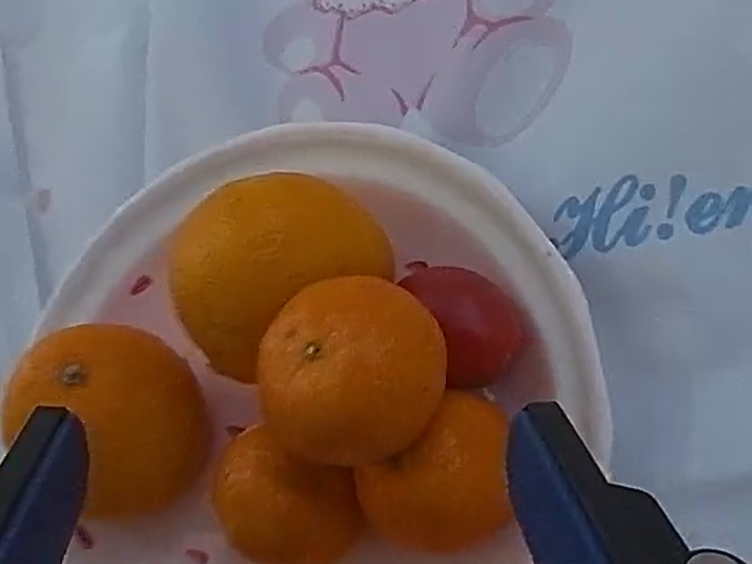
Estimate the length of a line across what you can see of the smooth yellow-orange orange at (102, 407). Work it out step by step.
Real size: about 6.4 cm
Opposite edges: (32, 346), (190, 484)
Size in the image = sqrt((190 - 32)^2 + (484 - 346)^2) = 210 px
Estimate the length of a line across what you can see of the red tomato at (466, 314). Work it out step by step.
Real size: about 3.2 cm
Opposite edges: (443, 266), (497, 378)
Size in the image = sqrt((497 - 443)^2 + (378 - 266)^2) = 124 px
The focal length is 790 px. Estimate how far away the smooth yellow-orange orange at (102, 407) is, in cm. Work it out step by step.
Depth = focal length * real size / size in the image = 790 * 6.4 / 210 = 24.1 cm
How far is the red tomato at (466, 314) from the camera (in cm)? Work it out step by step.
Depth = focal length * real size / size in the image = 790 * 3.2 / 124 = 20.4 cm
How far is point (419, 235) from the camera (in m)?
0.224
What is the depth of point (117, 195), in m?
0.294
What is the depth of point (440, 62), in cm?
24.5
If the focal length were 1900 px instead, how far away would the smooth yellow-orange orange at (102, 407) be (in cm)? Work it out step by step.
Depth = focal length * real size / size in the image = 1900 * 6.4 / 210 = 57.9 cm
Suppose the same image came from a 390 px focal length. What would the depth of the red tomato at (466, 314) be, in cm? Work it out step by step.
Depth = focal length * real size / size in the image = 390 * 3.2 / 124 = 10.1 cm
